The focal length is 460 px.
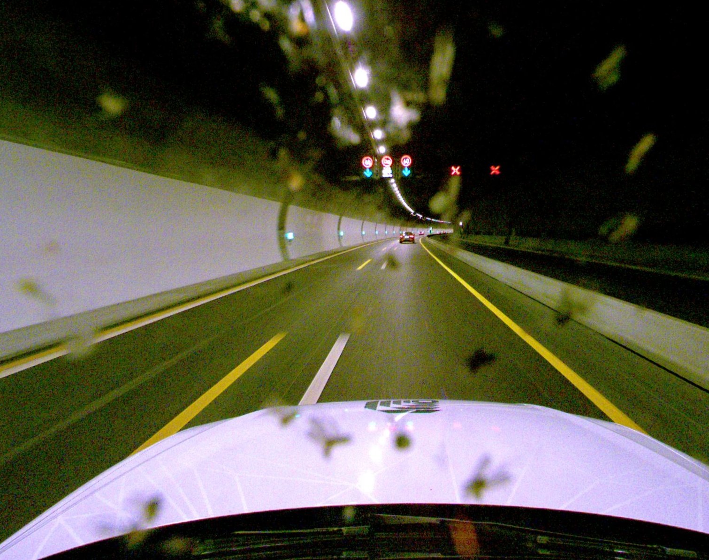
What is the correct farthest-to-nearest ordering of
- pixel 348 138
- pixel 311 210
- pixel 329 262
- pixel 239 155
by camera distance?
1. pixel 311 210
2. pixel 348 138
3. pixel 329 262
4. pixel 239 155

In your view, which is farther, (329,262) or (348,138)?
(348,138)

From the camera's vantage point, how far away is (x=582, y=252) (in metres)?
24.6

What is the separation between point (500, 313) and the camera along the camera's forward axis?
798 centimetres

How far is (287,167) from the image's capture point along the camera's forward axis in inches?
837

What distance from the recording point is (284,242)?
2491 centimetres

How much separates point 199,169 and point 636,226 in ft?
58.9

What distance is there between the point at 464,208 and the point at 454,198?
102 inches

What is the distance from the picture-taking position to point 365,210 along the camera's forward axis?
2353 inches

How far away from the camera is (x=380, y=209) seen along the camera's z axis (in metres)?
73.3

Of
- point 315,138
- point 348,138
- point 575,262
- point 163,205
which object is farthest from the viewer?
point 348,138

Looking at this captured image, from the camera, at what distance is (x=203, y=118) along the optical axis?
12.3 m

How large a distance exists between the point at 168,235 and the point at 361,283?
18.2 ft

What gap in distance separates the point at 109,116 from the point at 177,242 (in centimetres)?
475

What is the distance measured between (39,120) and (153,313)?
12.5 ft

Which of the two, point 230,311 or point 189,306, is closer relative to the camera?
point 230,311

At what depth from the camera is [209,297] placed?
11.4m

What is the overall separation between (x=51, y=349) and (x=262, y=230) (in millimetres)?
14999

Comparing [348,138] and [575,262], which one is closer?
[575,262]

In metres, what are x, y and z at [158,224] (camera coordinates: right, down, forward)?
(-5.17, -1.51, 12.59)

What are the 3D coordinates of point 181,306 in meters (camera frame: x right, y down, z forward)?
(-3.56, 0.50, 10.00)

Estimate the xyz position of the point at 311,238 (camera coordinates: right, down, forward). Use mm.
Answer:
(-2882, -2919, 31724)

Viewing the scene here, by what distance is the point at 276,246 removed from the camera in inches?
919
